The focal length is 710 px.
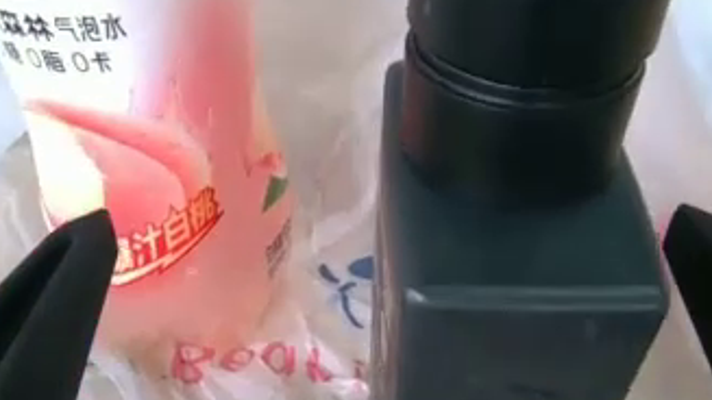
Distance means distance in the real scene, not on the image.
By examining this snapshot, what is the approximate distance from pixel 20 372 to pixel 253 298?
11.0cm

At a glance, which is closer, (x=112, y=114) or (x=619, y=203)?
(x=619, y=203)

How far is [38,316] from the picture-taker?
90 millimetres

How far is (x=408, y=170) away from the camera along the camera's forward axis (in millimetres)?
103

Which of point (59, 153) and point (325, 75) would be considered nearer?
point (59, 153)

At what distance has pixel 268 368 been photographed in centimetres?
19.7

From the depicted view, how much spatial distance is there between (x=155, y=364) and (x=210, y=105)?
0.079m

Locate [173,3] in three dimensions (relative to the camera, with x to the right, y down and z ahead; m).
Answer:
(-0.033, -0.035, 0.132)

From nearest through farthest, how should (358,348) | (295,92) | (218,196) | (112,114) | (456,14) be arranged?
(456,14)
(112,114)
(218,196)
(358,348)
(295,92)

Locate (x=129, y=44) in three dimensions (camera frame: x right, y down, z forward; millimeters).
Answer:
(-42, -28, 134)

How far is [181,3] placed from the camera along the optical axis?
5.26 inches

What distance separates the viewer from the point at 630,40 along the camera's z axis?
0.079 meters

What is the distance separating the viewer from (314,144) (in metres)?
0.251

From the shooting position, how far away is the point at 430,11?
8.5cm

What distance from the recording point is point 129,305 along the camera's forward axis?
0.176 metres

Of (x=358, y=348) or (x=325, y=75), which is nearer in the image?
(x=358, y=348)

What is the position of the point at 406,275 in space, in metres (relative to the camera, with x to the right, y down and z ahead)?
(0.006, 0.010, 0.089)

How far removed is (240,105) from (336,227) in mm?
80

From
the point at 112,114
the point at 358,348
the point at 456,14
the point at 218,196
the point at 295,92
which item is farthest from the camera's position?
the point at 295,92

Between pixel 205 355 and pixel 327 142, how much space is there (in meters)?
0.092

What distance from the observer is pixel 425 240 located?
0.092 m

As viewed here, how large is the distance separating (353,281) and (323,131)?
0.062m
